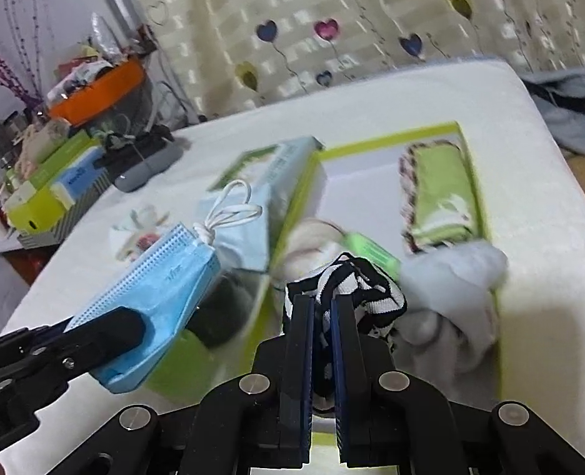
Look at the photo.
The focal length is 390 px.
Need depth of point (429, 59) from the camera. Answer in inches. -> 25.8
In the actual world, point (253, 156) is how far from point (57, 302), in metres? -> 0.365
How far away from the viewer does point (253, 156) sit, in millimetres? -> 375
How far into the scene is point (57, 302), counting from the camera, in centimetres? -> 47.7
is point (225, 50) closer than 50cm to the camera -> No
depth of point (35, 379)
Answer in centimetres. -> 10.9
